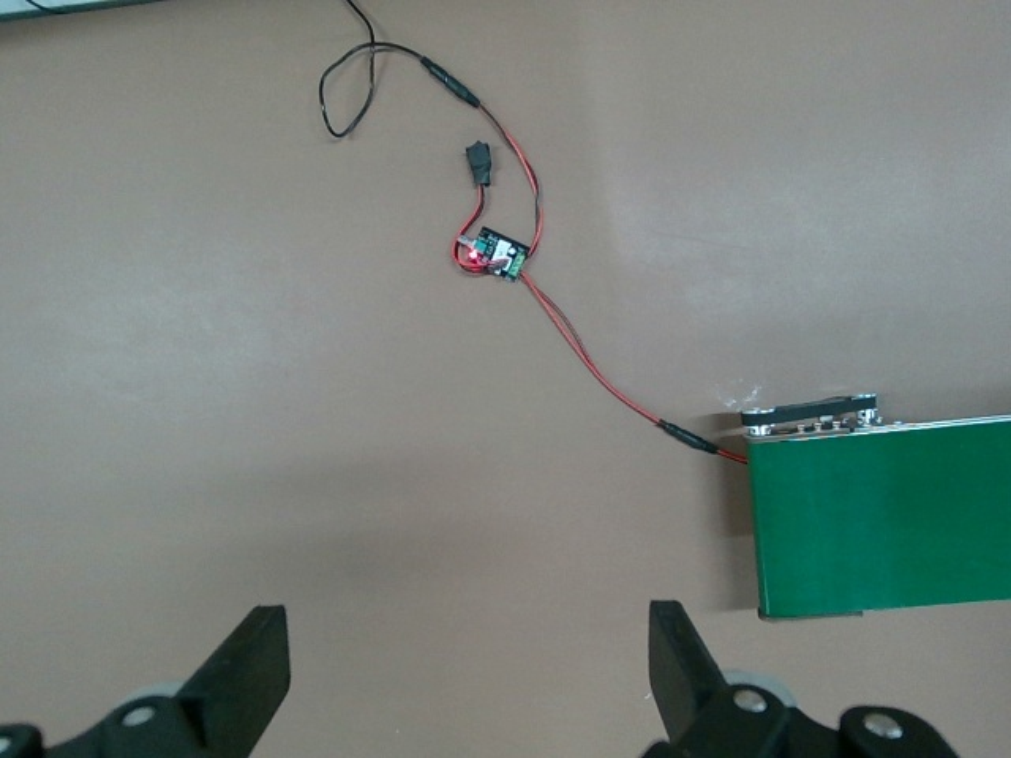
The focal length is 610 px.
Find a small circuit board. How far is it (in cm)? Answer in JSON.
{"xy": [503, 253], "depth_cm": 56.2}
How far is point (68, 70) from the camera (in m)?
0.587
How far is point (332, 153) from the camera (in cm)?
57.7
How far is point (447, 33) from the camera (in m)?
0.563
